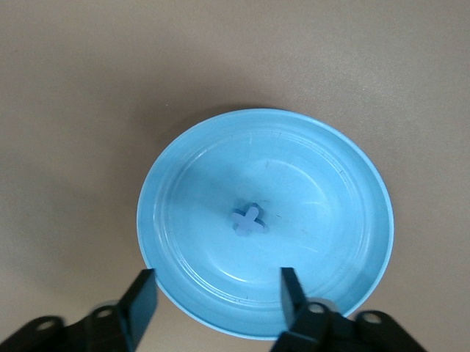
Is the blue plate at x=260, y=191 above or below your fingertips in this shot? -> above
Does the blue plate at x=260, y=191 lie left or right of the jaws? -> right
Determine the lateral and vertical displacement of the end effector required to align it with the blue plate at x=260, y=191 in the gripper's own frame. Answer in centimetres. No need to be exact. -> 3 to the right; 4 up
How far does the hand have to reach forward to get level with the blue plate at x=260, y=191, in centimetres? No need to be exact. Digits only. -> 7
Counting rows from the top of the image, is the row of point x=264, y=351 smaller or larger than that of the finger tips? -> larger
